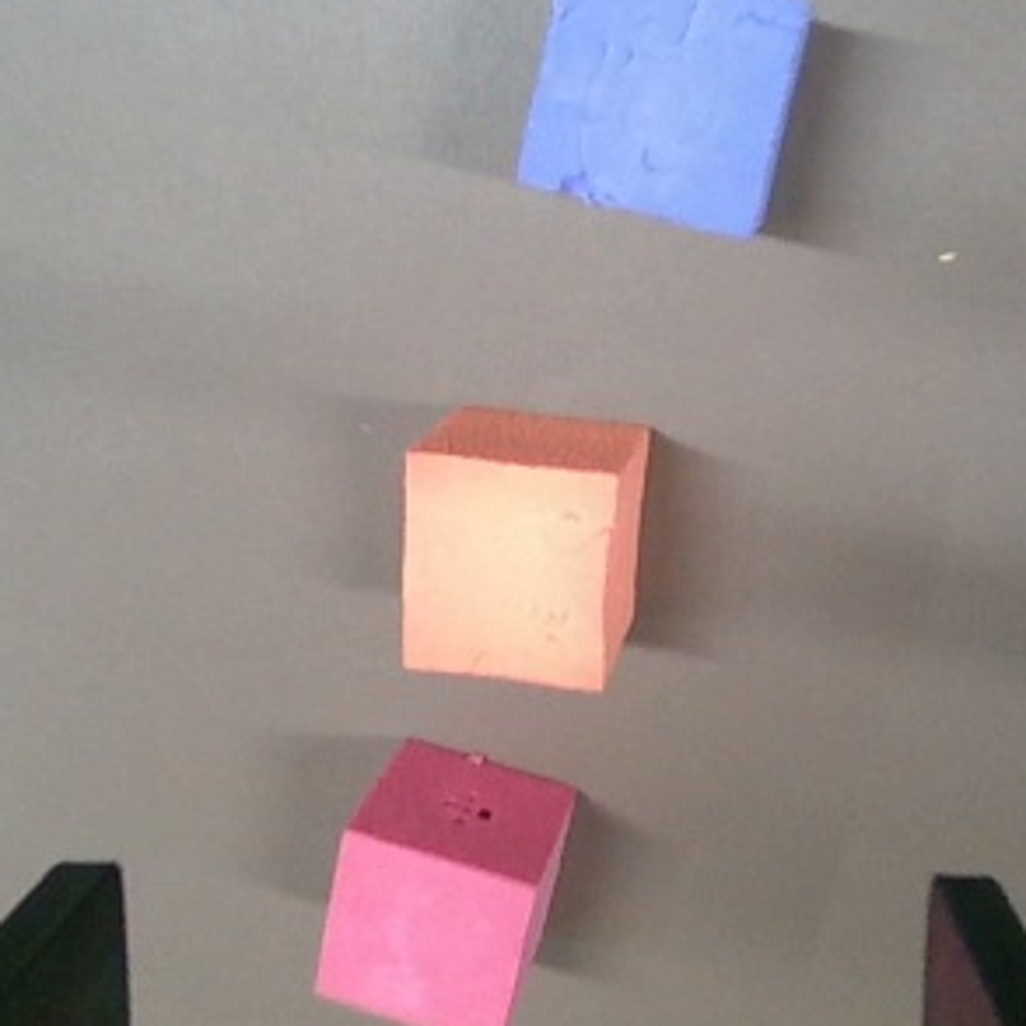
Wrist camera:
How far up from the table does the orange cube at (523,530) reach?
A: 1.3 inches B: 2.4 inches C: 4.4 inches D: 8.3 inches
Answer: B
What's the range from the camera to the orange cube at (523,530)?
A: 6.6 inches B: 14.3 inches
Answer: B
